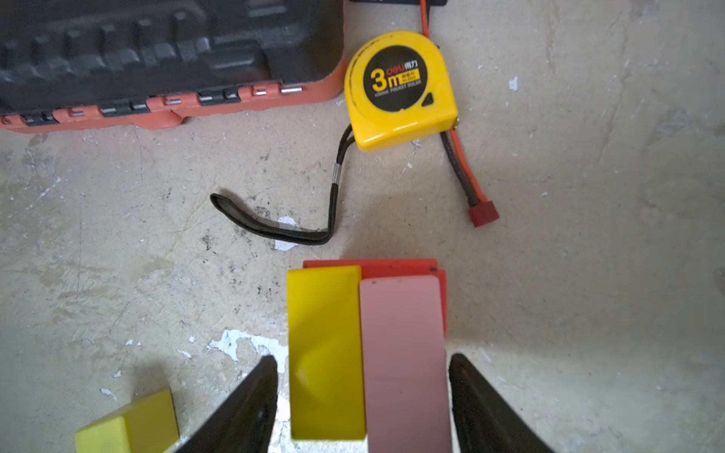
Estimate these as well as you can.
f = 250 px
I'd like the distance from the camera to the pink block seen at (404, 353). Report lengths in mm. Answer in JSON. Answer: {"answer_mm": 89}
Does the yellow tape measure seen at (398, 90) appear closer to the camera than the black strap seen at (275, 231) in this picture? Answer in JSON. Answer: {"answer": true}
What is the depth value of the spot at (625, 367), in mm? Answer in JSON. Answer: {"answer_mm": 132}
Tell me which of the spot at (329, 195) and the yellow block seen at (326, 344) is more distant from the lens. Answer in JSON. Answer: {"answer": "spot at (329, 195)"}
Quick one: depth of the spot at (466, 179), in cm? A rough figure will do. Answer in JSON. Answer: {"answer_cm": 15}
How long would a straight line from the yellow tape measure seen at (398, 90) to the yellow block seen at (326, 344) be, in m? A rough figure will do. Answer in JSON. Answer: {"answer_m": 0.12}
